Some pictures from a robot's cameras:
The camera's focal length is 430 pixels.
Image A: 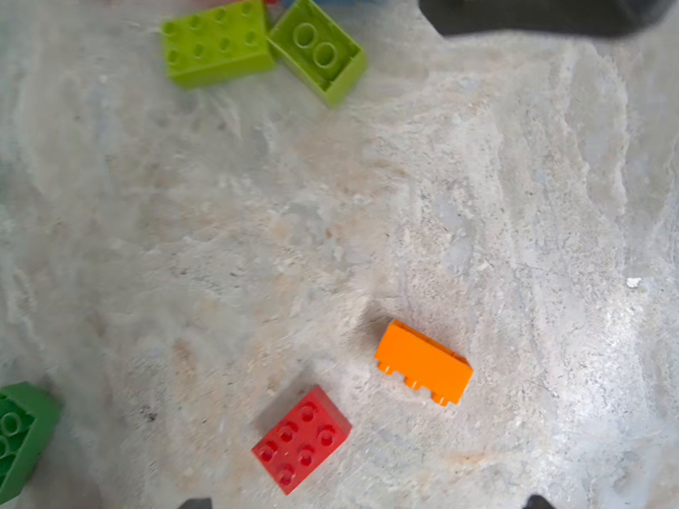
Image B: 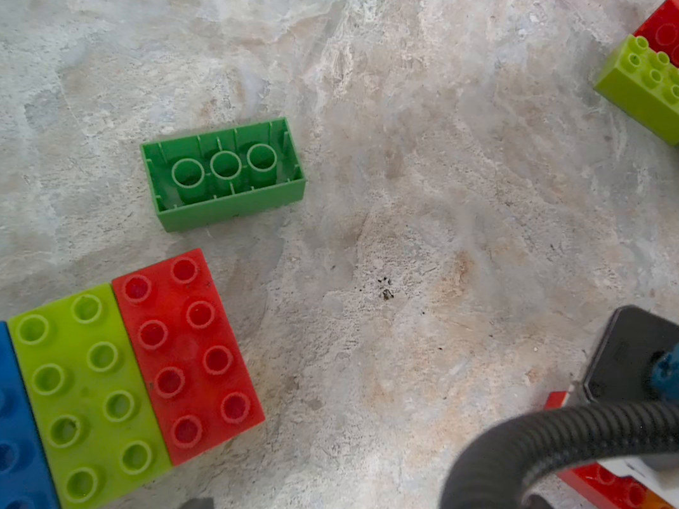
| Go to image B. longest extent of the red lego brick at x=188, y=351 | 6.1 cm |
